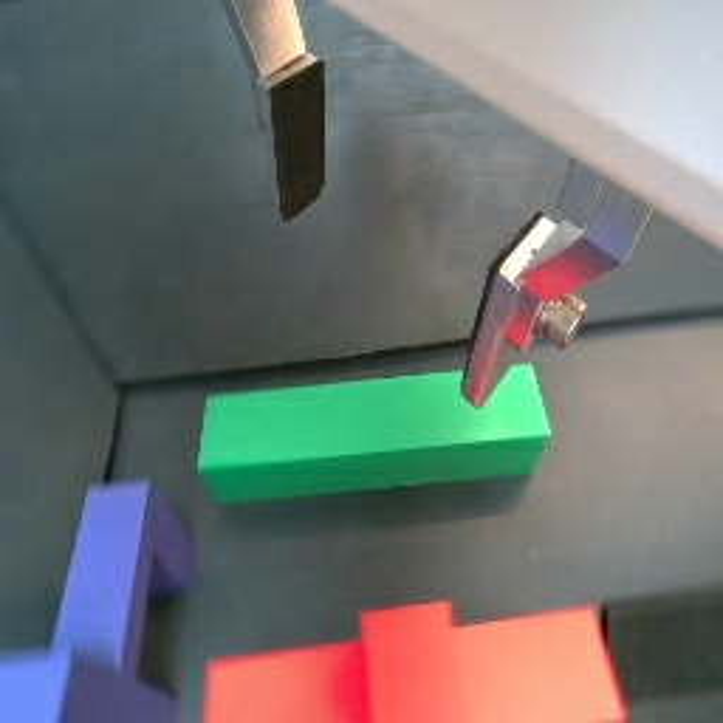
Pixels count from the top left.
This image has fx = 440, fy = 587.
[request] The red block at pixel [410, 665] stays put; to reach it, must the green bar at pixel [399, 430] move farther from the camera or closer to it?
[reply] closer
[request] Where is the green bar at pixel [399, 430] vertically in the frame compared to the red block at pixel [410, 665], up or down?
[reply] up
